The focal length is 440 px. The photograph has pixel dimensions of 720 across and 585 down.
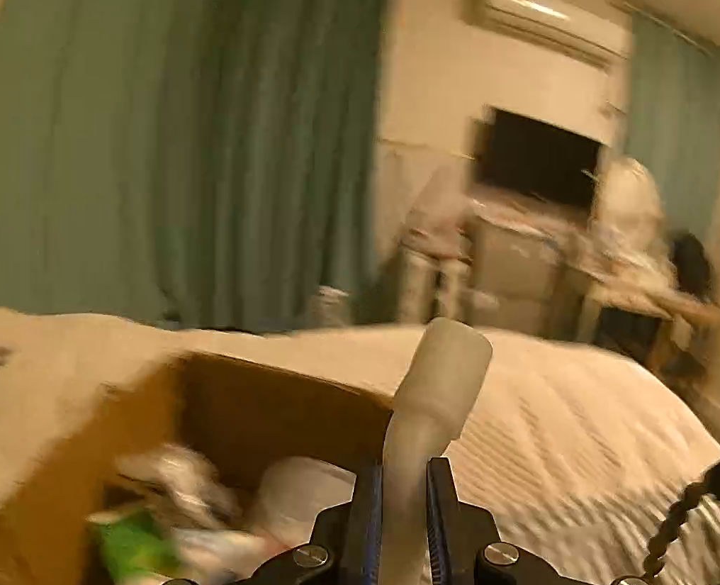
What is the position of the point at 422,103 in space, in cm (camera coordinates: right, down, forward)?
(27.9, -92.7, 196.8)

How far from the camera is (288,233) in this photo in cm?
180.2

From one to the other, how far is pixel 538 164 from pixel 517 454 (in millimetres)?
2035

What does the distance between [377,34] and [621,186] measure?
4.943ft

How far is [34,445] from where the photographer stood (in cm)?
36.2

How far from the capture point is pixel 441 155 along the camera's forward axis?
205.3 cm

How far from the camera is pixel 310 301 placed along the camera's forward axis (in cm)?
194.9

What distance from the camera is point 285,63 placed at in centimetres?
159.5

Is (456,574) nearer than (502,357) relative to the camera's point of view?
Yes

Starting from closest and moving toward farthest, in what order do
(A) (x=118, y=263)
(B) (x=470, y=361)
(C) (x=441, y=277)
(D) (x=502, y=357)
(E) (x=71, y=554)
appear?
(B) (x=470, y=361) < (E) (x=71, y=554) < (D) (x=502, y=357) < (A) (x=118, y=263) < (C) (x=441, y=277)

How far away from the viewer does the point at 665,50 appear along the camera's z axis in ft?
5.950

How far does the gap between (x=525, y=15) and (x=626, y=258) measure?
1434 mm

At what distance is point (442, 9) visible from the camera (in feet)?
6.094

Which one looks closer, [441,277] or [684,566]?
[684,566]

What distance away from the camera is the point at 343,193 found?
74.17 inches

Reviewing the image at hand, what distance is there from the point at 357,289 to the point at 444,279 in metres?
0.407

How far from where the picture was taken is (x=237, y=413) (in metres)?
0.372

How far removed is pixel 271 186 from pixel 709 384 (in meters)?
2.499

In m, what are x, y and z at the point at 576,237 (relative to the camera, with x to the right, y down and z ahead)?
(1.168, -0.333, 2.177)

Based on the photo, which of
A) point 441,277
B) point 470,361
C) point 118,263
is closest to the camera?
point 470,361

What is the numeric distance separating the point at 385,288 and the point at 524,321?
0.727 m

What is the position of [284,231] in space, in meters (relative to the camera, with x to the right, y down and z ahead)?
(-0.316, -0.258, 1.802)
